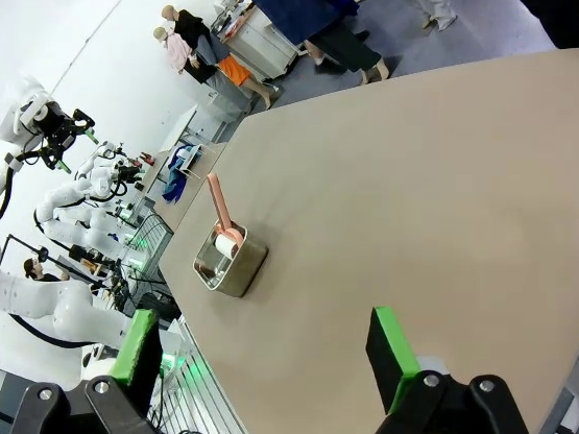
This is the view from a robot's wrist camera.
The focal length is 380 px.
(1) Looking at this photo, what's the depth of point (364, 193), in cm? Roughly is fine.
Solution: around 53 cm
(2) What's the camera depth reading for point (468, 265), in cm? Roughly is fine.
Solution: around 34 cm
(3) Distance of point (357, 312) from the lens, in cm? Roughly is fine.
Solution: around 43 cm
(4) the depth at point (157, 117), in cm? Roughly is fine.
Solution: around 433 cm
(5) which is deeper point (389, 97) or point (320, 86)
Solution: point (320, 86)
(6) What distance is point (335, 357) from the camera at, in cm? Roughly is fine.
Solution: around 42 cm
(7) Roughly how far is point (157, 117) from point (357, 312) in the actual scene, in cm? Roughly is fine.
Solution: around 446 cm
